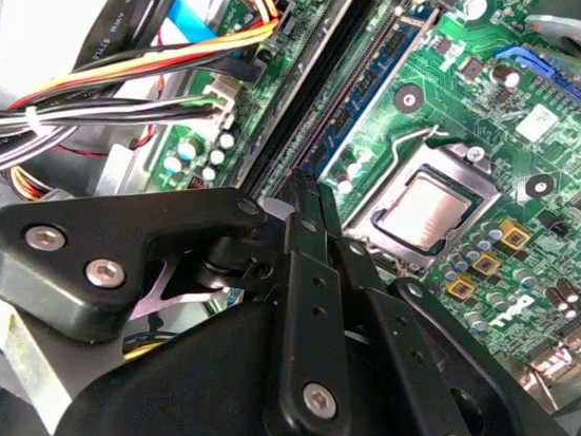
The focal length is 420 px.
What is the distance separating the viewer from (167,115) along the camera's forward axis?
0.453ft

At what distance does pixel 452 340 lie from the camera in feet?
0.356

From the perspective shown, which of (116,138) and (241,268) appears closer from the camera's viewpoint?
(241,268)

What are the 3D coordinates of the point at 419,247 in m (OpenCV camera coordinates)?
(0.062, 0.014, 0.205)

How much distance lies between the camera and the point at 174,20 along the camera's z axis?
124 mm

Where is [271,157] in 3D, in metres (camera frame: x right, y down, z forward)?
(-0.008, -0.026, 0.183)

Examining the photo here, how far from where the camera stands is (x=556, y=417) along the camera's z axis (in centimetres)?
19.4

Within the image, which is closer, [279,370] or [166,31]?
[279,370]

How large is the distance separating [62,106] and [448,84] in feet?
0.466

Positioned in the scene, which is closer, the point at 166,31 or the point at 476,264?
the point at 166,31

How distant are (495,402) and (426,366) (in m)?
0.023

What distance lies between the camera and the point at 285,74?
0.166m

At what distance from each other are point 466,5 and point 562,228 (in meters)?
0.111

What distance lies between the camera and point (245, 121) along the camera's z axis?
0.172 meters

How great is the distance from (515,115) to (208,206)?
138mm

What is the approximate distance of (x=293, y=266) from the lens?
98 mm

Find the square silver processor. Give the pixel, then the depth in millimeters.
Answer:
[425, 211], 194 millimeters

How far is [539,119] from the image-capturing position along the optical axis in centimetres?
17.6
